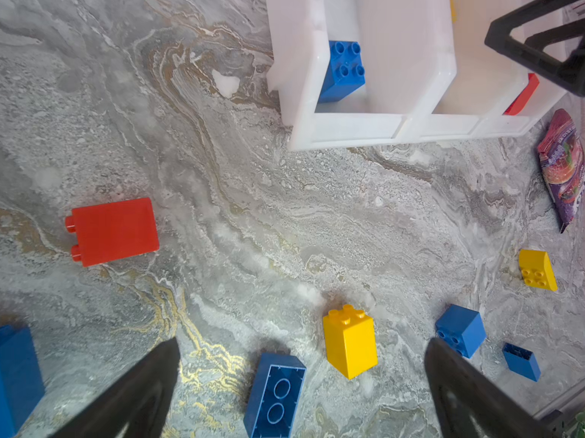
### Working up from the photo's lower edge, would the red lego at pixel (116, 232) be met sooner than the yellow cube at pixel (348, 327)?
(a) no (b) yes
a

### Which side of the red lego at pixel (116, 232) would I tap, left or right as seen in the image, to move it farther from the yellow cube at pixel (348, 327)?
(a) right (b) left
a

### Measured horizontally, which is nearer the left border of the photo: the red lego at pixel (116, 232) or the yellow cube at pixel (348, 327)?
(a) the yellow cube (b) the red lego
b

